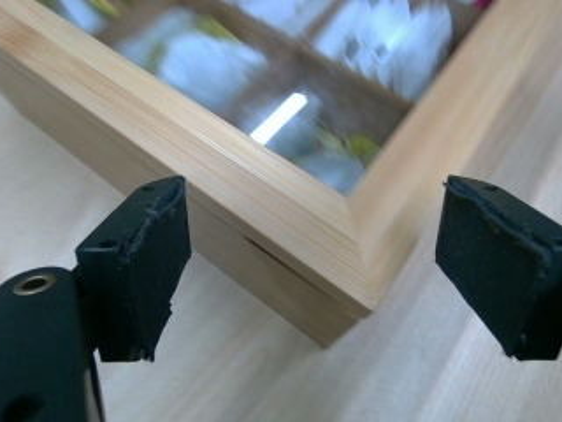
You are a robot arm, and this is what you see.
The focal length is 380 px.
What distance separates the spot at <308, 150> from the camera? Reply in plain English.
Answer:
0.177 m, roughly.
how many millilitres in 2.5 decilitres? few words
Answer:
250 millilitres
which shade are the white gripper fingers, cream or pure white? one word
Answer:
Black
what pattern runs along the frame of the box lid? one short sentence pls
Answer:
Fine, straight grain lines run along the frame.
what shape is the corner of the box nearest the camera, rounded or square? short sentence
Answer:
It's a square, sharp-edged corner.
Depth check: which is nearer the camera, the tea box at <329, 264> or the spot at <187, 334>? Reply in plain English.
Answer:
Going with the tea box at <329, 264>.
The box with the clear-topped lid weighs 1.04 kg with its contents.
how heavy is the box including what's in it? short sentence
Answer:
It weighs 1.04 kg with its contents.
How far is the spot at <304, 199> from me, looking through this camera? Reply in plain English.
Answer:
0.112 m.
